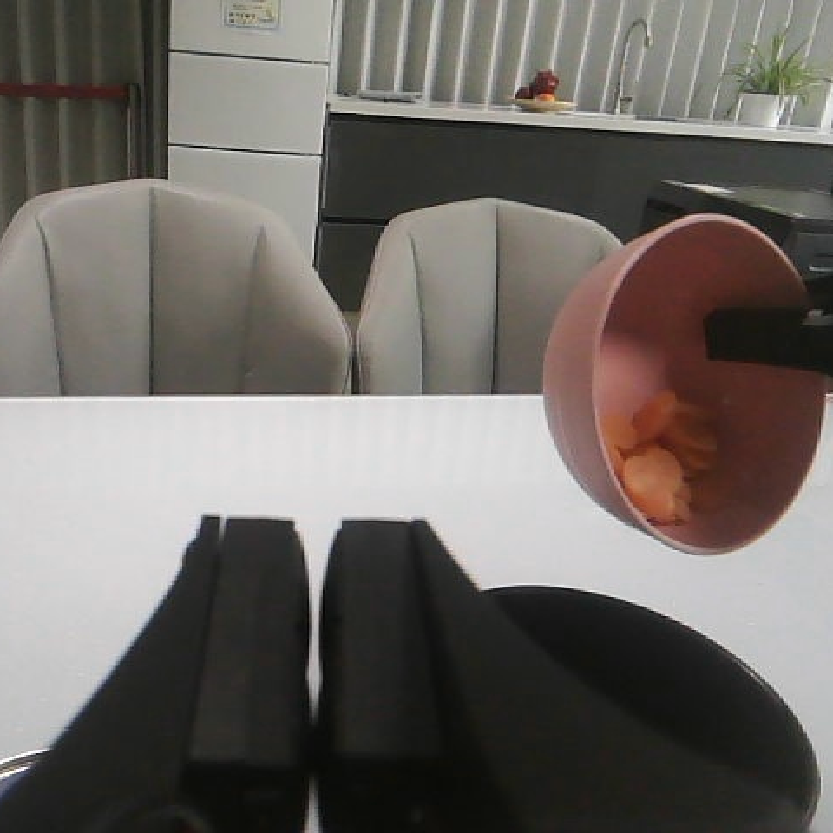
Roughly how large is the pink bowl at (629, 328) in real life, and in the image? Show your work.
Real span ≈ 13.0 cm
Edges: (651, 230), (717, 552)
Apparent span = √((717 - 651)² + (552 - 230)²) = 329 px
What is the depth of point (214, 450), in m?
0.779
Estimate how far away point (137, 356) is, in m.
1.150
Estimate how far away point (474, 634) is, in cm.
8.4
